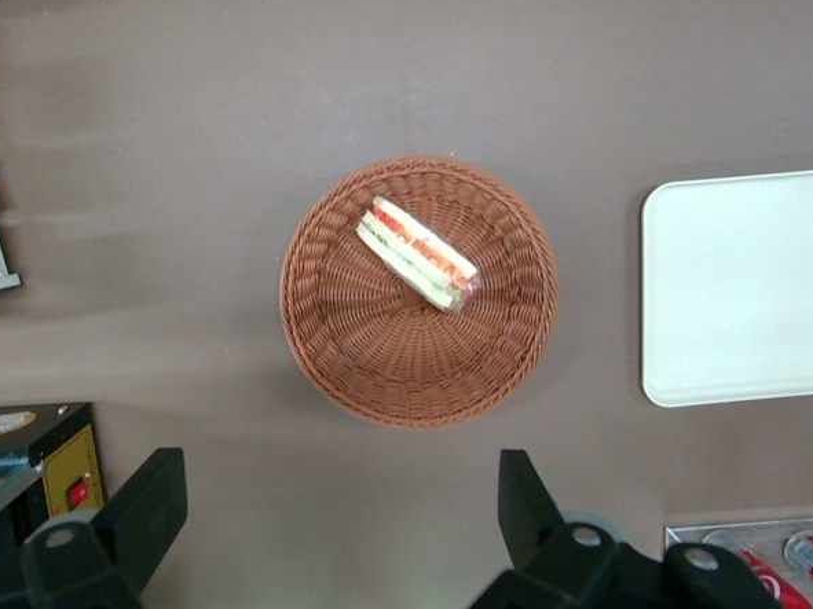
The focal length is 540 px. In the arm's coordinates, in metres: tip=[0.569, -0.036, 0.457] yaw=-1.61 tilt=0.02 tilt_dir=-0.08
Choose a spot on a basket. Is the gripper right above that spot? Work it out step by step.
Basket: pixel (369, 348)
Going straight down, the gripper lands at: (372, 276)
Gap right in the picture ~ -0.006 m
Gap up in the picture ~ -0.083 m
Picture right, in the arm's axes = (cos(yaw), sin(yaw)) = (cos(-1.61), sin(-1.61)) = (-0.039, -0.999)
Picture up, in the arm's axes = (-sin(yaw), cos(yaw)) = (0.999, -0.039)
Move = gap right * picture right + gap up * picture up = -0.006 * (-0.039, -0.999) + (-0.083) * (0.999, -0.039) = (-0.083, 0.009) m
Goal = tip + move = (0.569, -0.036) + (-0.083, 0.009) = (0.486, -0.027) m
Length of the move = sqrt((-0.083)**2 + 0.009**2) = 0.083 m
Lined up (within 0.02 m)? 0.083 >= 0.02, so no
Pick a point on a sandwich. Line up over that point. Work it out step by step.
Sandwich: pixel (417, 253)
Going straight down, the gripper lands at: (372, 276)
Gap right in the picture ~ 0.045 m
Gap up in the picture ~ 0.032 m
Picture right, in the arm's axes = (cos(yaw), sin(yaw)) = (cos(-1.61), sin(-1.61)) = (-0.039, -0.999)
Picture up, in the arm's axes = (-sin(yaw), cos(yaw)) = (0.999, -0.039)
Move = gap right * picture right + gap up * picture up = 0.045 * (-0.039, -0.999) + 0.032 * (0.999, -0.039) = (0.030, -0.046) m
Goal = tip + move = (0.569, -0.036) + (0.030, -0.046) = (0.599, -0.082) m
Length of the move = sqrt(0.030**2 + (-0.046)**2) = 0.055 m
Lined up to begin with (within 0.02 m)? 0.055 >= 0.02, so no
